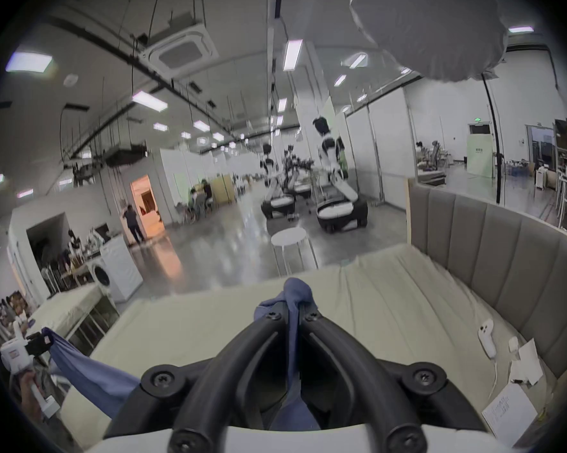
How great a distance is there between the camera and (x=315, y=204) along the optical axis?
13.846 feet

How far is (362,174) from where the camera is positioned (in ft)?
11.888

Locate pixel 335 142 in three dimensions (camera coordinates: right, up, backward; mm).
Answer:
(644, 1046, -2062)

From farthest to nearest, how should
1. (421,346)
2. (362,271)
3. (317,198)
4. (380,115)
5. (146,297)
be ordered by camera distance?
(317,198)
(380,115)
(146,297)
(362,271)
(421,346)

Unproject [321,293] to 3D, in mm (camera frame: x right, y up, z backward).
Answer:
(172, -306, -786)

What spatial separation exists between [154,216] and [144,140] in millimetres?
3262

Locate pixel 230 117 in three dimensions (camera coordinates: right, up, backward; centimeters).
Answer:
(-253.4, 512.6, -743.1)

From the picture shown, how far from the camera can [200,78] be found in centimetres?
478.1

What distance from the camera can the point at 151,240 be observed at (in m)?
5.356

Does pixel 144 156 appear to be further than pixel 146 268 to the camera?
Yes

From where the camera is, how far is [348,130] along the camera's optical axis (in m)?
3.604

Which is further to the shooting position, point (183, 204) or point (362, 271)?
point (183, 204)

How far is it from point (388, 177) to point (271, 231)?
7.423 ft

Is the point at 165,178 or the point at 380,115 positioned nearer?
the point at 380,115

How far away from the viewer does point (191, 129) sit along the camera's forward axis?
6.770 metres

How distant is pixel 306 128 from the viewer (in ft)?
17.519

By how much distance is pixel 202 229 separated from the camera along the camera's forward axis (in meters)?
4.797

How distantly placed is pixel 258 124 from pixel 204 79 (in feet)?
11.007

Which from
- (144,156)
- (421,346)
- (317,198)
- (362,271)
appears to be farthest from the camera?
(144,156)

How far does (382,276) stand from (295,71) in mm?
6604

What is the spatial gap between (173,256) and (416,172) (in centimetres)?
446.0

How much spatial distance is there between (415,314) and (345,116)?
4.216m

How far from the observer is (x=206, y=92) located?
5830 mm
